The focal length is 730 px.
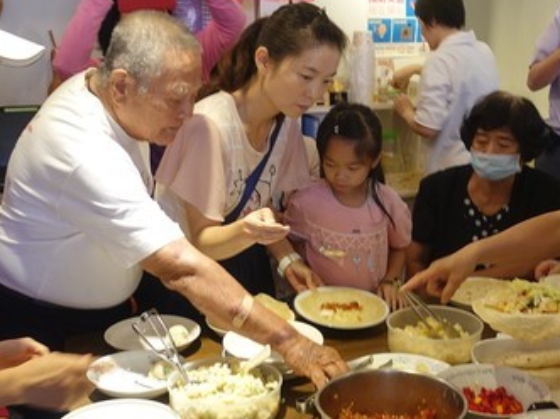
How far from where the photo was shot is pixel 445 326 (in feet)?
6.58

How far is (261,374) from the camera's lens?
175 cm

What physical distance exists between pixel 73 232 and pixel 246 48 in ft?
3.07

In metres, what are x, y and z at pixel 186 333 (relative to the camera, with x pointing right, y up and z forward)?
(-0.26, -0.35, 2.06)

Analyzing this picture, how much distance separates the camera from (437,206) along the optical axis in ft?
9.57

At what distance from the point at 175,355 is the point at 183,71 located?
77 centimetres

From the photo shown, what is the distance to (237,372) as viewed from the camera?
5.85 feet

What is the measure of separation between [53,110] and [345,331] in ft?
3.39

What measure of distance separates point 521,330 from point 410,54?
315 centimetres

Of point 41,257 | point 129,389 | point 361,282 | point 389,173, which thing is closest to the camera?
point 129,389

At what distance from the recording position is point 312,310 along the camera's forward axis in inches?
87.7

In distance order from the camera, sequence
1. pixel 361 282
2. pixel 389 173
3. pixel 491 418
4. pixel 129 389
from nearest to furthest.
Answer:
pixel 491 418 → pixel 129 389 → pixel 361 282 → pixel 389 173

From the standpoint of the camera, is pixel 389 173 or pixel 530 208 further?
pixel 389 173

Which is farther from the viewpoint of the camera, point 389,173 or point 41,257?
point 389,173

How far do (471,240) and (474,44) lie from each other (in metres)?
1.67

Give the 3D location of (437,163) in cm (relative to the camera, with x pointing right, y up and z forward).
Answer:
(91, 27, 419)

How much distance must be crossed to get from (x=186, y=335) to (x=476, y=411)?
2.90ft

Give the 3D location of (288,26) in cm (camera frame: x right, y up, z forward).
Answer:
(3, 60, 240)

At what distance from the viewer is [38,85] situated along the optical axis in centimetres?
401

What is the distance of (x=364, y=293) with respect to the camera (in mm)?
2331

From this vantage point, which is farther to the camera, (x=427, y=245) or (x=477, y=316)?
(x=427, y=245)

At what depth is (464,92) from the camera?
13.2 ft

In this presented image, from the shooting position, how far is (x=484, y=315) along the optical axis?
1.82 meters
